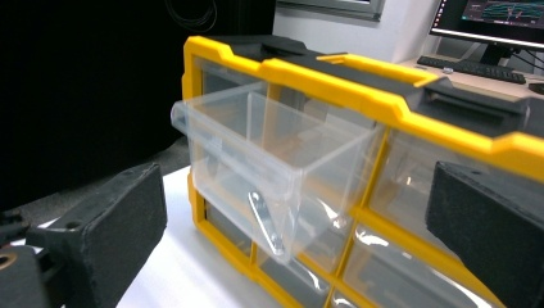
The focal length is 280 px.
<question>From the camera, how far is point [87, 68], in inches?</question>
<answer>It's 47.9 in away.</answer>
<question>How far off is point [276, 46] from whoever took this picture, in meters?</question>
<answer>Estimated at 0.331 m.</answer>
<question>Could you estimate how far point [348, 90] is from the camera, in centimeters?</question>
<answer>It's 21.5 cm away.</answer>
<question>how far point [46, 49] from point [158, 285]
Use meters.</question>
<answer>Close to 1.154 m.</answer>
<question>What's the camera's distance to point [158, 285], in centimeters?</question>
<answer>39.2 cm.</answer>
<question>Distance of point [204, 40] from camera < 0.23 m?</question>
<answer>no</answer>
